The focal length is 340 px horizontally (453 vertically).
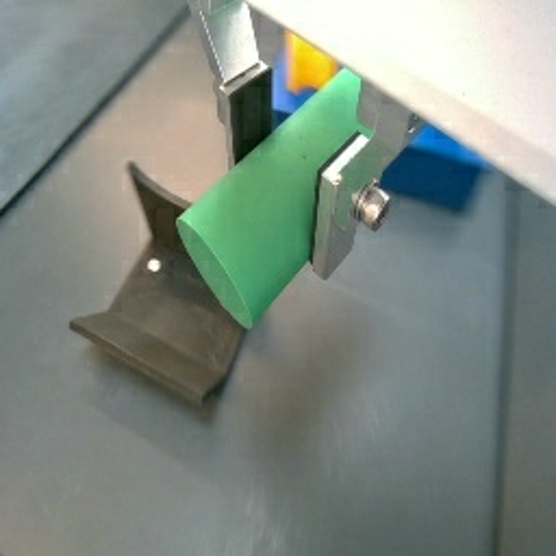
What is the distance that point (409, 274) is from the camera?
31.9 cm

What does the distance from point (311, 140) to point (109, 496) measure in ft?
0.77

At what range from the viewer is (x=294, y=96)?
14.21 inches

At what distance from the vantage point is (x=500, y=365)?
0.909 ft

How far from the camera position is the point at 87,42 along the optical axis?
0.44 meters

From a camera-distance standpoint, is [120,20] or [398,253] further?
[120,20]

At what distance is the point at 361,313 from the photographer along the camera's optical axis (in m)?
0.30

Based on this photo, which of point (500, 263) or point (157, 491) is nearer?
point (157, 491)

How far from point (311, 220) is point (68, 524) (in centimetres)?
24.1

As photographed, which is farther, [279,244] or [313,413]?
[313,413]

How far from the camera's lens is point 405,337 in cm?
29.1

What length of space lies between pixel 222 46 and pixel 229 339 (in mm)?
196

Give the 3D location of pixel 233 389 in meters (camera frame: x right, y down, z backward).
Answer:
(-0.031, 0.068, -0.275)

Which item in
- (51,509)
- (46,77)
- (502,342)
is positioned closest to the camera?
(51,509)

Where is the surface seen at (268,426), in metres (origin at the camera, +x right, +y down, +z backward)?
(-0.003, 0.086, -0.262)

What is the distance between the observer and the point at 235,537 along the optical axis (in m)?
0.23

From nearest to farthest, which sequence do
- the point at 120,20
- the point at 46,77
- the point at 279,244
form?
the point at 279,244, the point at 46,77, the point at 120,20

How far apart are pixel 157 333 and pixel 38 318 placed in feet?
0.39

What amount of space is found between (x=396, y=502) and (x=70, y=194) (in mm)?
391

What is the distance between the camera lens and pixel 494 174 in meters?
0.37

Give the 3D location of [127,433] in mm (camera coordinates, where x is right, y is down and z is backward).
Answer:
(-112, 91, -262)

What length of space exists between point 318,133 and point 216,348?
0.18 metres

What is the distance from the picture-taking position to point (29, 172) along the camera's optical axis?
1.242 feet
